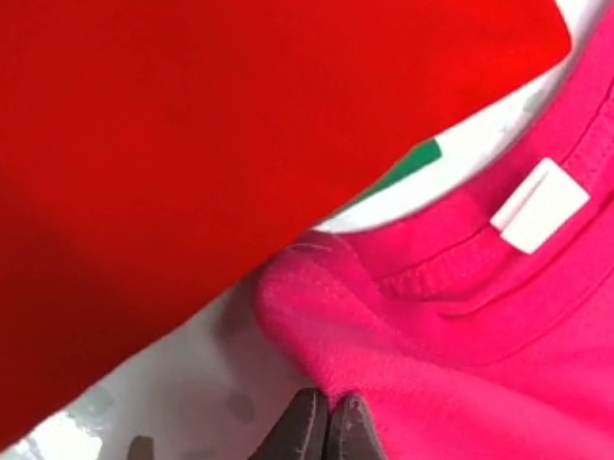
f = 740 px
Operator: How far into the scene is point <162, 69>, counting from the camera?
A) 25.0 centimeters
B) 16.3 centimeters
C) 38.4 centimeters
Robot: B)
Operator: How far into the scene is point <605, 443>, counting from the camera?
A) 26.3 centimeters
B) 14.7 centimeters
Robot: A)
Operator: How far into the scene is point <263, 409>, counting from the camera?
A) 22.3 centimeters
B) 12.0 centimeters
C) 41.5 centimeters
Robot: A)
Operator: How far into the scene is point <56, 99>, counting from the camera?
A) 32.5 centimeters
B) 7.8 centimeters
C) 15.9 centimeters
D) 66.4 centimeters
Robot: C)
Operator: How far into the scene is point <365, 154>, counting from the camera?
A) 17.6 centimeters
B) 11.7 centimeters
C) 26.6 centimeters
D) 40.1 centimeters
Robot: A)
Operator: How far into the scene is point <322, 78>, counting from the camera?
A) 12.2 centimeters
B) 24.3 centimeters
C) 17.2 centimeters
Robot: C)
